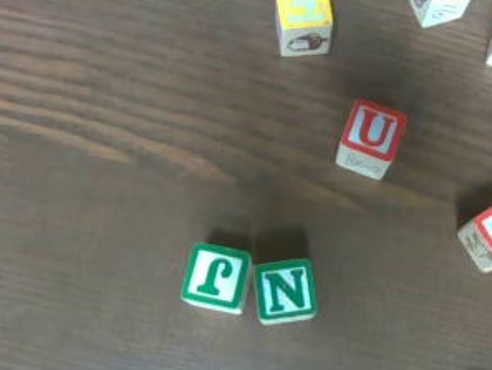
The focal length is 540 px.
Input: Judging by the image, how wide do you think the green-faced cube near x=217, y=267 is?
Output: approx. 0.030 meters
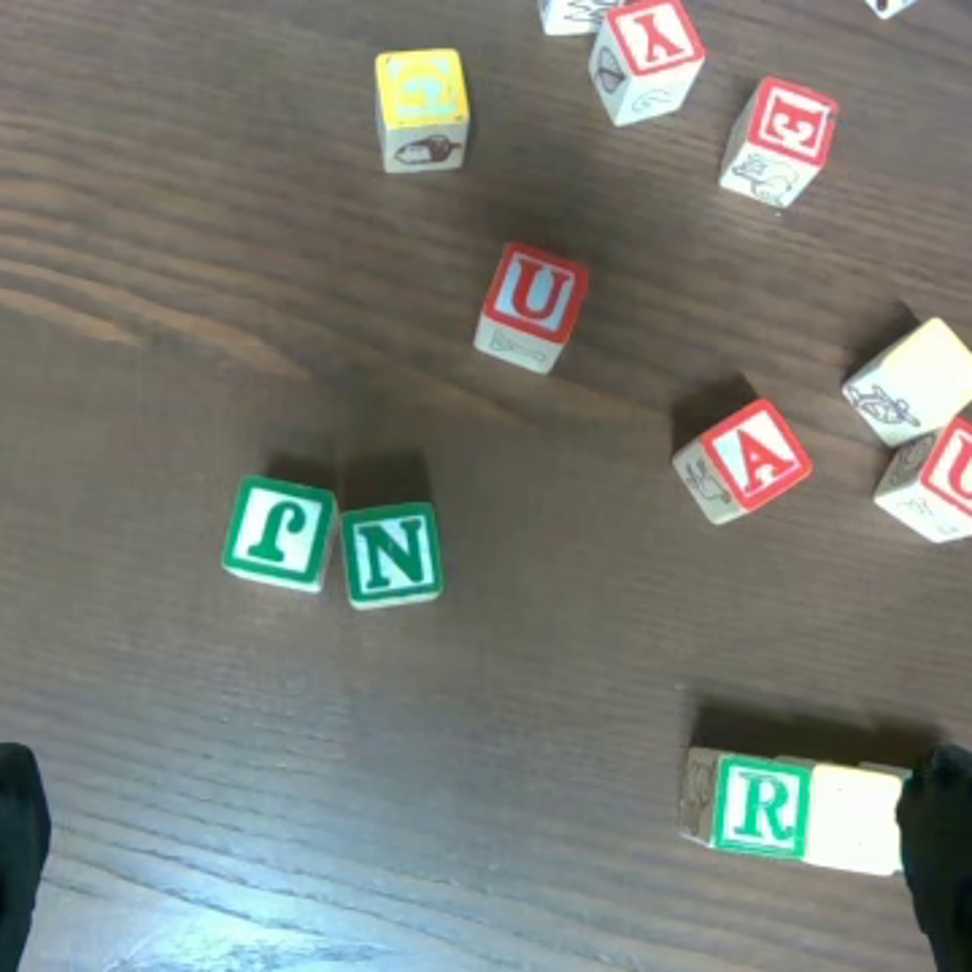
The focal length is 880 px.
Input: Judging by the image, how wide do you think the green-edged cube near x=743, y=792 is?
Output: approx. 0.038 meters
